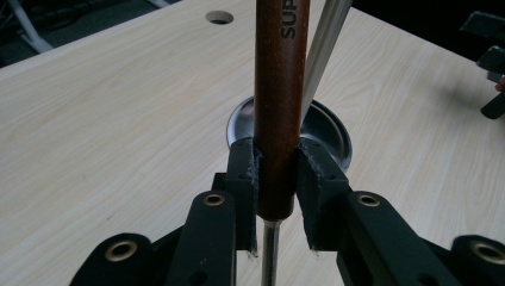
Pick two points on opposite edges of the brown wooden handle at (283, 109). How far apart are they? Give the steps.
Actual size: about 1.5 cm
Opposite edges: (255, 109), (300, 110)
Size in the image = sqrt((300 - 255)^2 + (110 - 109)^2) = 45 px
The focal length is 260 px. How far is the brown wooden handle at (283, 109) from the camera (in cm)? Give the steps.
Distance = focal length * actual size / size in the image = 260 * 1.5 / 45 = 8.7 cm
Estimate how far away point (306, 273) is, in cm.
22.0
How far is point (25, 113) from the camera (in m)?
0.282
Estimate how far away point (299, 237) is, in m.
0.237
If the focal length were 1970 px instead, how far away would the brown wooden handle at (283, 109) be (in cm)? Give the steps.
Distance = focal length * actual size / size in the image = 1970 * 1.5 / 45 = 65.7 cm
